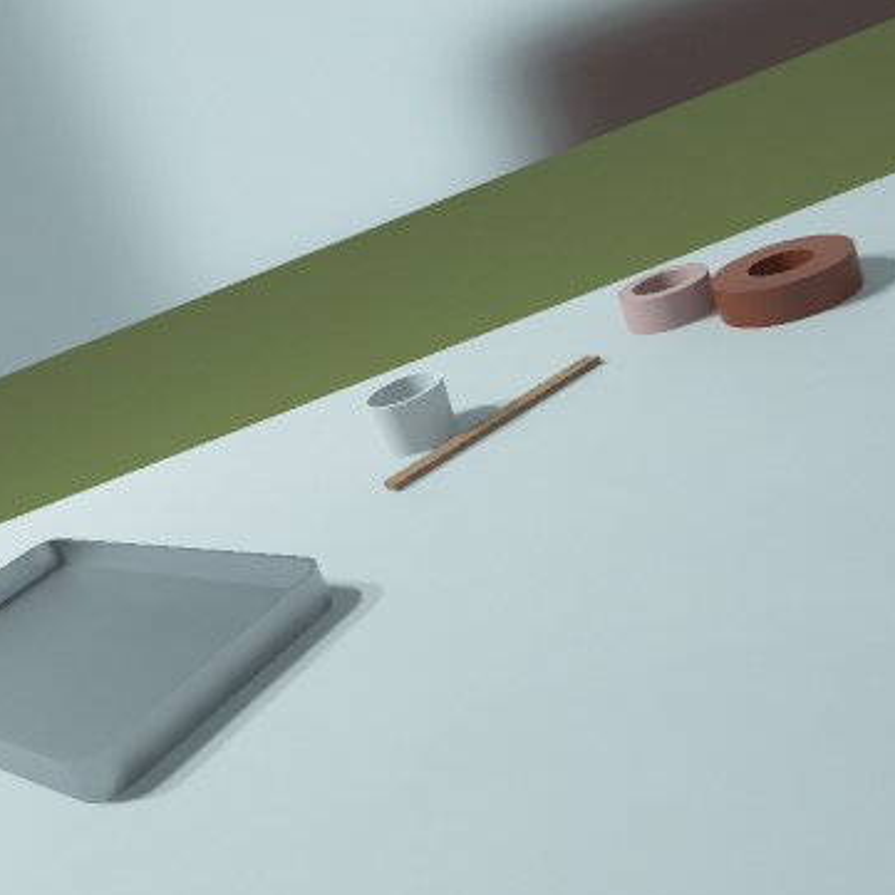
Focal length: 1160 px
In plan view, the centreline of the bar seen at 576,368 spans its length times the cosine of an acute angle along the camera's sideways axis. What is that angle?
36°.

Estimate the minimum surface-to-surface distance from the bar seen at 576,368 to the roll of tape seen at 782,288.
62 mm.

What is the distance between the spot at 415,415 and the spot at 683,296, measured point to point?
151 mm.

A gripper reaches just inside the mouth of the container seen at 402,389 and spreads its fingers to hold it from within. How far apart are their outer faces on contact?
38 mm.

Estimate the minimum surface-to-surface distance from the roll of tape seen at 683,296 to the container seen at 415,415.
106 mm.

